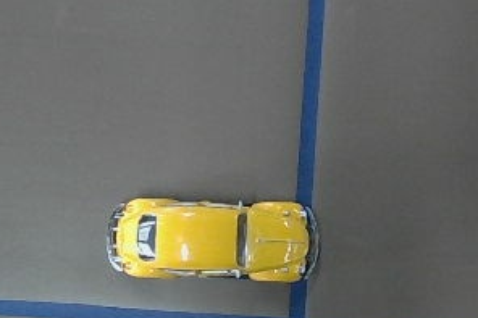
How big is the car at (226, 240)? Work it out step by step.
Physical size: about 12.8 cm
Edge pixels: (107, 237), (317, 243)
Apparent size = sqrt((317 - 107)^2 + (243 - 237)^2) = 210 px
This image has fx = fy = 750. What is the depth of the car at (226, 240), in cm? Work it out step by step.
Depth = focal length * physical size / apparent size = 750 * 12.8 / 210 = 45.7 cm
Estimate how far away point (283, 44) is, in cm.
46.5
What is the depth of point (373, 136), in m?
0.463
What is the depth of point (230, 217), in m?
0.428
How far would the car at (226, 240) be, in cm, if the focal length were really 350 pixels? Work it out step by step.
Depth = focal length * physical size / apparent size = 350 * 12.8 / 210 = 21.3 cm
